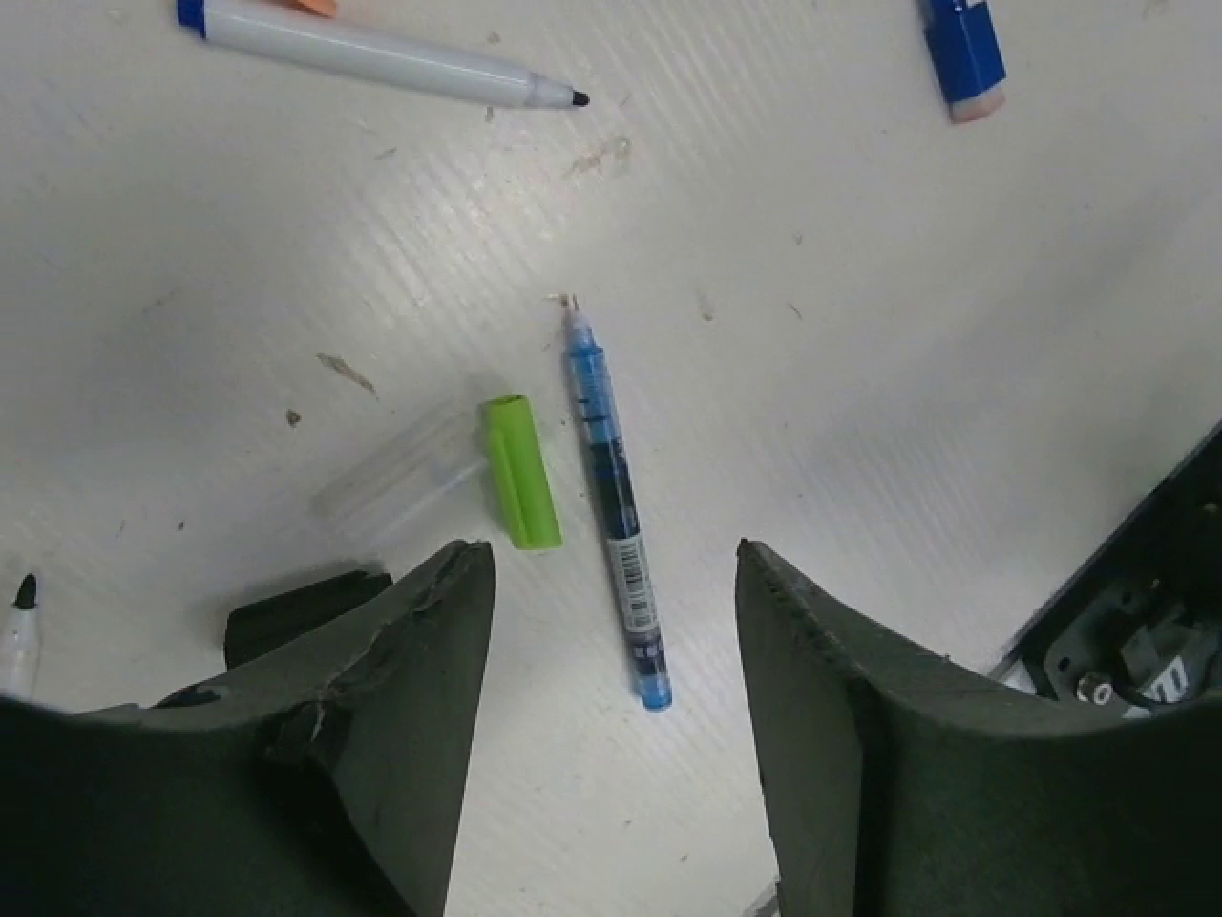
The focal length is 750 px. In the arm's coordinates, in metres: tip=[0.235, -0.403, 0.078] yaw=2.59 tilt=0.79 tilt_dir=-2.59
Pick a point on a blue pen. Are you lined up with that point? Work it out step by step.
Blue pen: at (596, 402)
Going straight down, the gripper lands at: (536, 504)
Offset right in the image ≈ 0.017 m
Offset up in the image ≈ 0.026 m
Image right, in the arm's axes = (cos(yaw), sin(yaw)) = (cos(2.59), sin(2.59)) = (-0.852, 0.524)
Image up, in the arm's axes = (-sin(yaw), cos(yaw)) = (-0.524, -0.852)
Move = offset right × image right + offset up × image up = 0.017 × (-0.852, 0.524) + 0.026 × (-0.524, -0.852) = (-0.028, -0.013) m
New position = tip + move = (0.235, -0.403) + (-0.028, -0.013) = (0.207, -0.416) m
Distance to move = √((-0.028)² + (-0.013)²) = 0.031 m
Lined up (within 0.02 m)? 0.031 ≥ 0.02, so no
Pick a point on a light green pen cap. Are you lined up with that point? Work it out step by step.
Light green pen cap: at (516, 457)
Going straight down, the gripper lands at: (536, 504)
Offset right in the image ≈ -0.005 m
Offset up in the image ≈ 0.012 m
Image right, in the arm's axes = (cos(yaw), sin(yaw)) = (cos(2.59), sin(2.59)) = (-0.852, 0.524)
Image up, in the arm's axes = (-sin(yaw), cos(yaw)) = (-0.524, -0.852)
Move = offset right × image right + offset up × image up = -0.005 × (-0.852, 0.524) + 0.012 × (-0.524, -0.852) = (-0.002, -0.013) m
New position = tip + move = (0.235, -0.403) + (-0.002, -0.013) = (0.233, -0.416) m
Distance to move = √((-0.002)² + (-0.013)²) = 0.013 m
Lined up (within 0.02 m)? 0.013 < 0.02, so yes
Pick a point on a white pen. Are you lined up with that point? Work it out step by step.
White pen: at (264, 29)
Going straight down, the gripper lands at: (536, 504)
Offset right in the image ≈ -0.057 m
Offset up in the image ≈ 0.104 m
Image right, in the arm's axes = (cos(yaw), sin(yaw)) = (cos(2.59), sin(2.59)) = (-0.852, 0.524)
Image up, in the arm's axes = (-sin(yaw), cos(yaw)) = (-0.524, -0.852)
Move = offset right × image right + offset up × image up = -0.057 × (-0.852, 0.524) + 0.104 × (-0.524, -0.852) = (-0.006, -0.118) m
New position = tip + move = (0.235, -0.403) + (-0.006, -0.118) = (0.229, -0.521) m
Distance to move = √((-0.006)² + (-0.118)²) = 0.118 m
Lined up (within 0.02 m)? 0.118 ≥ 0.02, so no
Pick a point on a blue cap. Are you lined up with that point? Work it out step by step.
Blue cap: at (961, 37)
Going straight down, the gripper lands at: (536, 504)
Offset right in the image ≈ 0.125 m
Offset up in the image ≈ 0.126 m
Image right, in the arm's axes = (cos(yaw), sin(yaw)) = (cos(2.59), sin(2.59)) = (-0.852, 0.524)
Image up, in the arm's axes = (-sin(yaw), cos(yaw)) = (-0.524, -0.852)
Move = offset right × image right + offset up × image up = 0.125 × (-0.852, 0.524) + 0.126 × (-0.524, -0.852) = (-0.173, -0.042) m
New position = tip + move = (0.235, -0.403) + (-0.173, -0.042) = (0.062, -0.445) m
Distance to move = √((-0.173)² + (-0.042)²) = 0.178 m
Lined up (within 0.02 m)? 0.178 ≥ 0.02, so no
